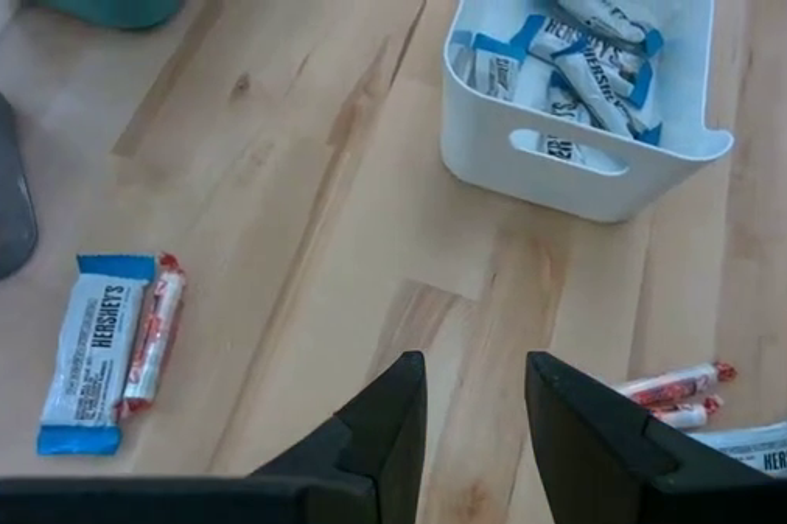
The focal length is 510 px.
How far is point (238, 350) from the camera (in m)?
0.25
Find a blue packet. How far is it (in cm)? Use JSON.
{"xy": [94, 350], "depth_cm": 23.0}
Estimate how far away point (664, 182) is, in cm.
23.9
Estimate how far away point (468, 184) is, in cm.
29.4
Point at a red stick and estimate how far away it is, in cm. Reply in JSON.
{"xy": [156, 333], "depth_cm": 23.6}
